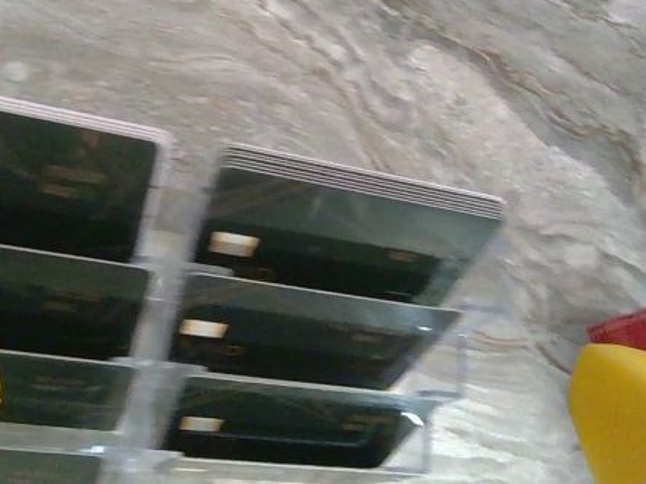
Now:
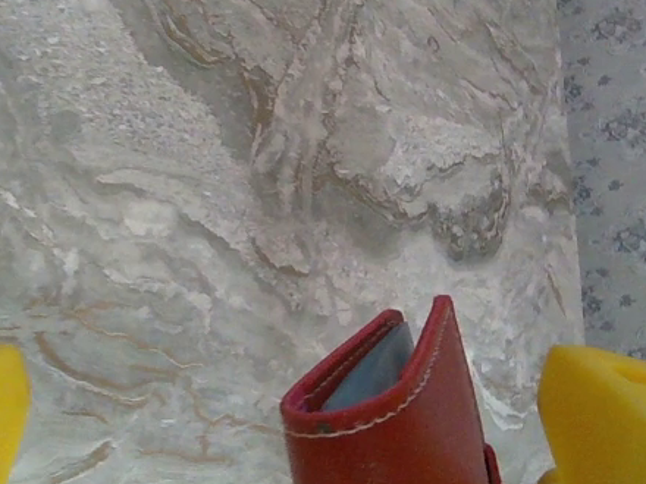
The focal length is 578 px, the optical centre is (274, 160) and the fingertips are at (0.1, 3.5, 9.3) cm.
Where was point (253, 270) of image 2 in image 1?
out of view
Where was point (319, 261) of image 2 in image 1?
out of view
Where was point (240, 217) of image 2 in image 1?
[642, 248]
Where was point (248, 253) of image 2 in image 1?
out of view
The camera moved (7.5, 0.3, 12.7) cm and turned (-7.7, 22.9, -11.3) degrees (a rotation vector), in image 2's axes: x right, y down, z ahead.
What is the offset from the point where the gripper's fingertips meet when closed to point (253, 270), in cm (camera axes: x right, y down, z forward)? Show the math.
In image 1: out of view, so can't triangulate
Estimated depth ≈ 26.9 cm
Right of the camera = (x − centre x) × depth ÷ focal length = (253 − 274) × 26.9 ÷ 578 = -1.0 cm
Down from the camera = (y − centre y) × depth ÷ focal length = (270 − 160) × 26.9 ÷ 578 = 5.1 cm
From the fingertips = (right, down, depth) − fingertips = (-1.0, 5.1, 26.9) − (0.1, 3.5, 9.3) = (-1.1, 1.6, 17.6) cm
Between the fingers? no
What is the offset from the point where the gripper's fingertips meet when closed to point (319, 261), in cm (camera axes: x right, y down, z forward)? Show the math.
In image 1: out of view, so can't triangulate
Estimated depth ≈ 30.0 cm
Right of the camera = (x − centre x) × depth ÷ focal length = (319 − 274) × 30.0 ÷ 578 = 2.3 cm
Down from the camera = (y − centre y) × depth ÷ focal length = (261 − 160) × 30.0 ÷ 578 = 5.2 cm
From the fingertips = (right, down, depth) − fingertips = (2.3, 5.2, 30.0) − (0.1, 3.5, 9.3) = (2.2, 1.7, 20.7) cm
Between the fingers? no
